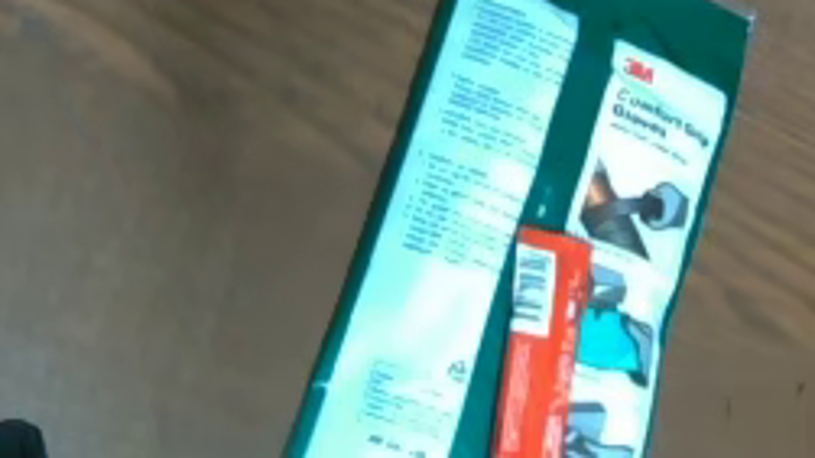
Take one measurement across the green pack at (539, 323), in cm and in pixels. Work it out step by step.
True size ≈ 12.9 cm
Edges: (350, 265), (658, 360)
Size in pixels = √((658 - 350)² + (360 - 265)²) = 322 px
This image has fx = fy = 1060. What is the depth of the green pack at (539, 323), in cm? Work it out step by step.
Distance = focal length · true size / size in pixels = 1060 · 12.9 / 322 = 42.5 cm
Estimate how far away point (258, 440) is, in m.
0.372
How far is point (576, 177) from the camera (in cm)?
42.2
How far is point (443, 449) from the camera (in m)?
0.379
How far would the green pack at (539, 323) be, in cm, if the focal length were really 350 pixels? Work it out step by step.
Distance = focal length · true size / size in pixels = 350 · 12.9 / 322 = 14.0 cm
